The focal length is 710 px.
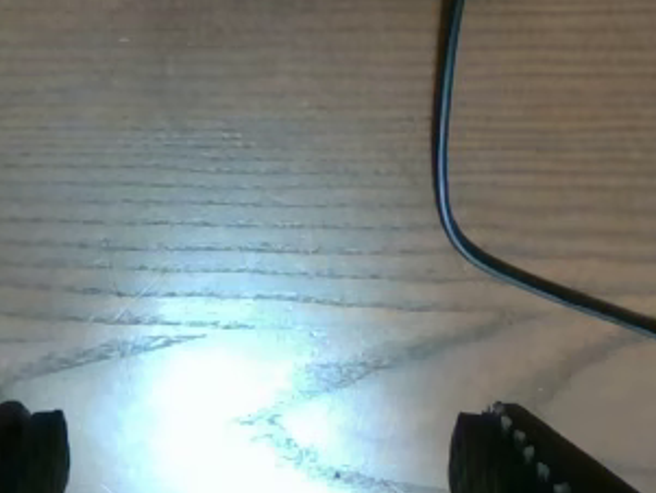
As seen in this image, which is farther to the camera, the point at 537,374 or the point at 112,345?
the point at 537,374

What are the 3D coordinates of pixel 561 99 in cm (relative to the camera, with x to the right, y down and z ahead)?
(7.6, -4.9, 23.7)

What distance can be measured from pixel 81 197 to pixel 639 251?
192mm

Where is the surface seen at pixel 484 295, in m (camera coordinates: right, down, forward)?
(0.054, 0.017, 0.254)

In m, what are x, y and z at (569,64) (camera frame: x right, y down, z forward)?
(0.078, -0.059, 0.234)

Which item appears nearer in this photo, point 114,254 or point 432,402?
point 114,254

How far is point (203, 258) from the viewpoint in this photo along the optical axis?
0.760ft

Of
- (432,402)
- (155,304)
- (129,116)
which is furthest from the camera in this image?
(432,402)

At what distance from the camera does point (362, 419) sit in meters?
0.261

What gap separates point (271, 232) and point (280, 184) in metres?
0.016

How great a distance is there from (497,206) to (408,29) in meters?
0.067

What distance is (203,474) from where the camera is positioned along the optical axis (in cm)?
25.7

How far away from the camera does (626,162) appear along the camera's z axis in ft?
0.814

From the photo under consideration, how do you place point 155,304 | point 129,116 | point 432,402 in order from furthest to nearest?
point 432,402 > point 155,304 > point 129,116

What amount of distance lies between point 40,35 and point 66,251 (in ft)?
0.224

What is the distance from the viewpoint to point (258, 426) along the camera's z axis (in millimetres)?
255

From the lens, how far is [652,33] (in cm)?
23.5

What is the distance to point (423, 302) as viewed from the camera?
0.823 feet

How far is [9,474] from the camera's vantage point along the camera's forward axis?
0.277ft

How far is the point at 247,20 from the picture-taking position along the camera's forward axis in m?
0.211

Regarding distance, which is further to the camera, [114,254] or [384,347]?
[384,347]

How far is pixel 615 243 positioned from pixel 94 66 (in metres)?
0.185

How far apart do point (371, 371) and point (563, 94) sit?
4.48 inches
